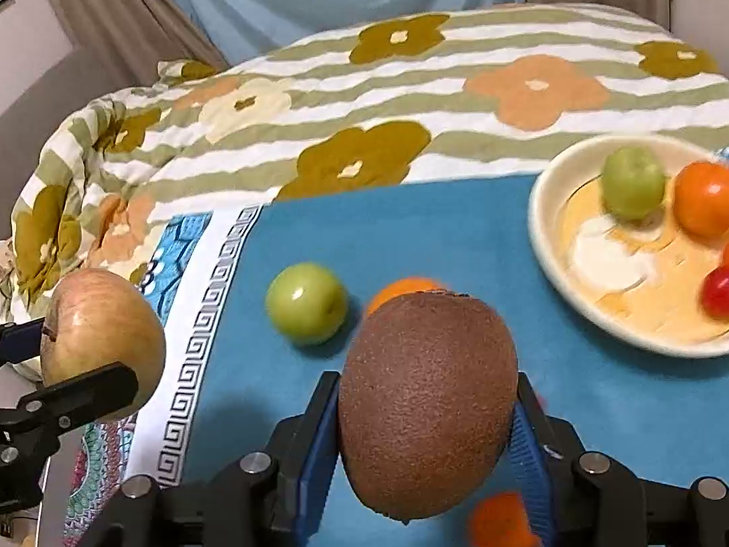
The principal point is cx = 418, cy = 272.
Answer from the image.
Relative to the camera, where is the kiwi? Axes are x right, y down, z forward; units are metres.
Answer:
(0.002, 0.022, 0.092)
